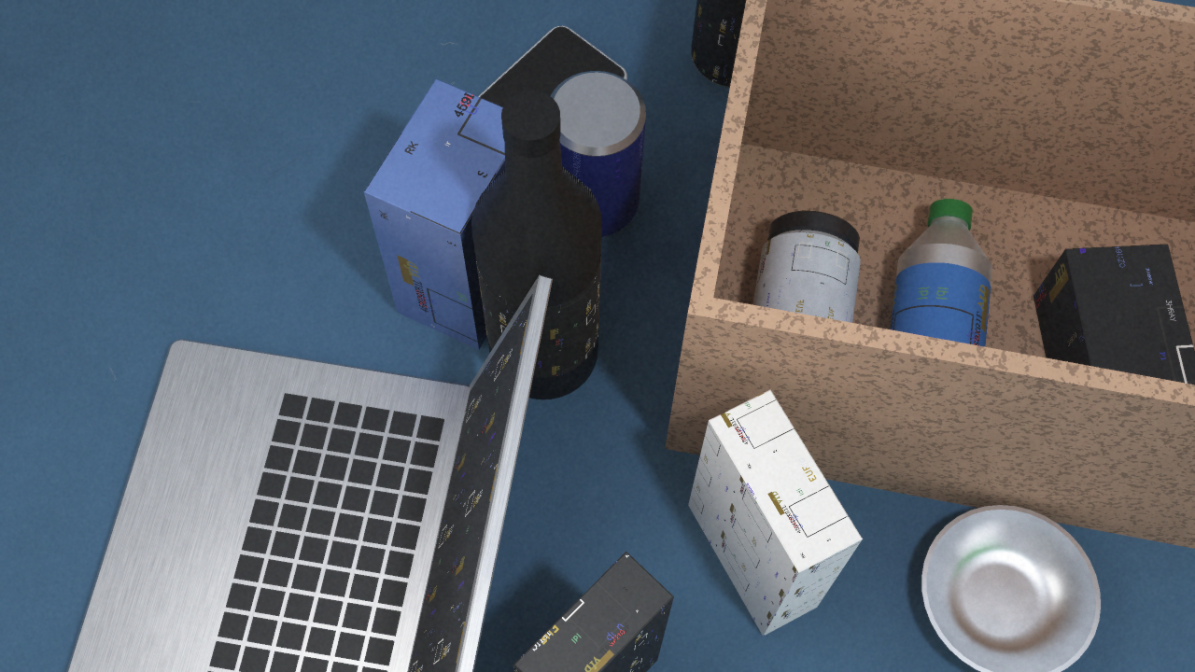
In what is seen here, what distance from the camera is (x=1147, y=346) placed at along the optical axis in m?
0.918

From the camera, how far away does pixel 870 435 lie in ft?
2.868

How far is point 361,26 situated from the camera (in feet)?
3.627

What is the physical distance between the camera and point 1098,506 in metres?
0.908

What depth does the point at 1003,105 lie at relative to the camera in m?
0.958

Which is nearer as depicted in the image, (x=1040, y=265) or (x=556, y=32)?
(x=1040, y=265)

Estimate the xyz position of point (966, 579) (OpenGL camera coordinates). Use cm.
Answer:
(24.2, -15.9, -93.0)

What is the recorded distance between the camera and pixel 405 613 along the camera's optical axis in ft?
2.980

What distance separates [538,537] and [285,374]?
207mm

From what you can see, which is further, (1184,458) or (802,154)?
(802,154)

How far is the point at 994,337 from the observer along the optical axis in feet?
3.286

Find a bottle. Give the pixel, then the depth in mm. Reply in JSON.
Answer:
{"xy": [543, 242], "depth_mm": 792}

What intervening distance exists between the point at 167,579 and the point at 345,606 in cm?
11.7

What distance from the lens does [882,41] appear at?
92.1cm

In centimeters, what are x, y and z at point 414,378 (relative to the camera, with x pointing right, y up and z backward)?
(-12.5, -2.9, -97.4)

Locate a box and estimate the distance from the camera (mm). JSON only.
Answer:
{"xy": [438, 209], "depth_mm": 844}

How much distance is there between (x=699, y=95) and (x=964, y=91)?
215 mm

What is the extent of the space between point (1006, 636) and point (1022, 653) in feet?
0.049

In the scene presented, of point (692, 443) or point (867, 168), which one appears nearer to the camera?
point (692, 443)
